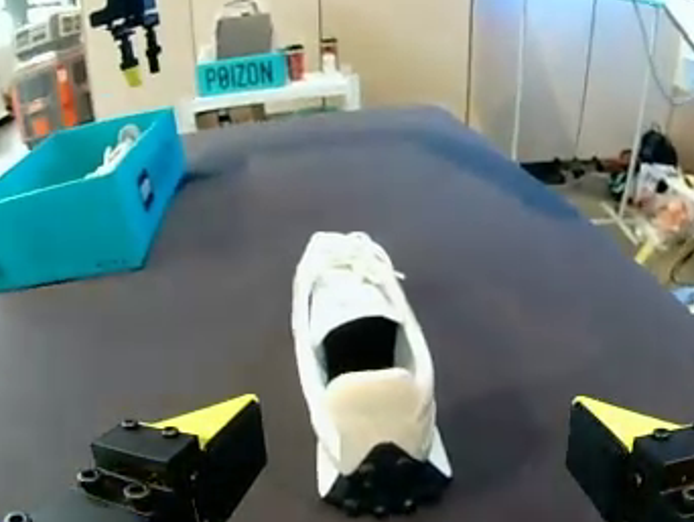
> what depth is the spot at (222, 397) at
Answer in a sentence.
Its depth is about 361 mm.
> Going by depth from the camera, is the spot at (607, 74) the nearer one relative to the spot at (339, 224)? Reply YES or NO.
NO.
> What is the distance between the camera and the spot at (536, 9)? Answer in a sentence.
It's roughly 1939 mm from the lens.
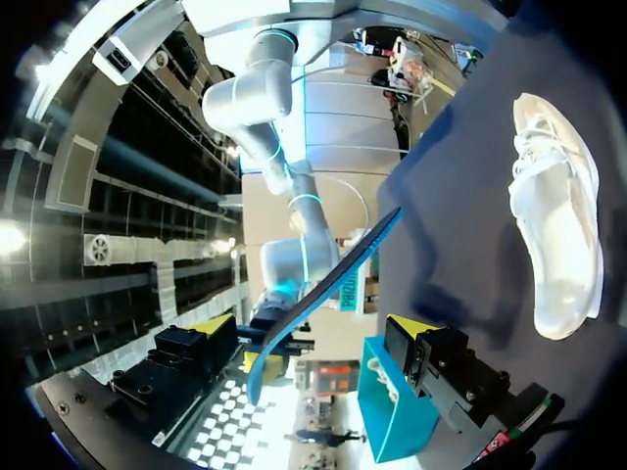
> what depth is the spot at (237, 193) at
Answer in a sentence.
Its depth is about 7024 mm.
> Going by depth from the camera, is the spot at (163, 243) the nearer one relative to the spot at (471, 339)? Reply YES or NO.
NO.
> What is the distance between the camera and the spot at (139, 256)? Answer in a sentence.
It's roughly 3407 mm from the lens.
